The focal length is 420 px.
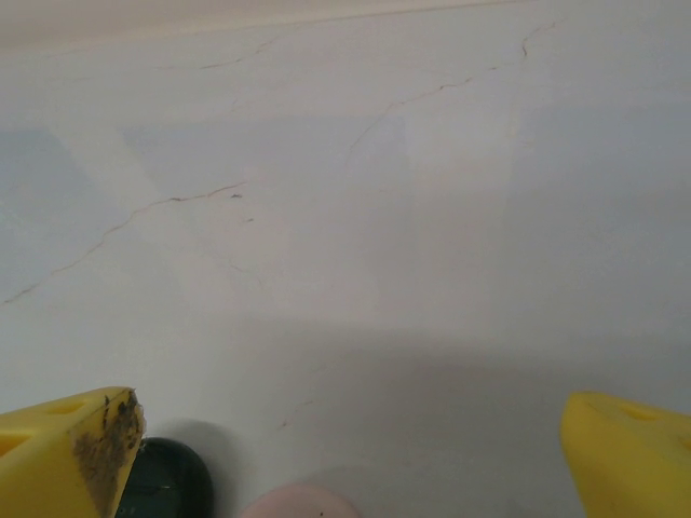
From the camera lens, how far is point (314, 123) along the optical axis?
11.38 inches

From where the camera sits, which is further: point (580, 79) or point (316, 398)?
point (580, 79)

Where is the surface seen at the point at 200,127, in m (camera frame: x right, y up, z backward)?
(-0.106, 0.097, -0.315)

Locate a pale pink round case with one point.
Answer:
(297, 503)

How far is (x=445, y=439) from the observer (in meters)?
0.151

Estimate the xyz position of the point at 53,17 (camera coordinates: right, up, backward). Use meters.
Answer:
(-0.329, 0.273, -0.478)

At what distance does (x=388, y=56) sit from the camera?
327mm

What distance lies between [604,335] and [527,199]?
7.8 cm

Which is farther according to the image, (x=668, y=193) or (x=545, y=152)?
(x=545, y=152)

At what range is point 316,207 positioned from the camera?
0.778ft

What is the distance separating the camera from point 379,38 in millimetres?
349

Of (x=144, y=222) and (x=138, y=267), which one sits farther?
(x=144, y=222)

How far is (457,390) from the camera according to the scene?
0.161 metres

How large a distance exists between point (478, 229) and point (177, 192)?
0.186 m

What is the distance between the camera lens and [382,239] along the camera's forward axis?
21.4 cm

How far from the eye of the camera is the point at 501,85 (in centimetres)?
27.6

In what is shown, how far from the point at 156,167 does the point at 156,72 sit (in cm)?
15.4

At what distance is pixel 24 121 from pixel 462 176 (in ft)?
1.287
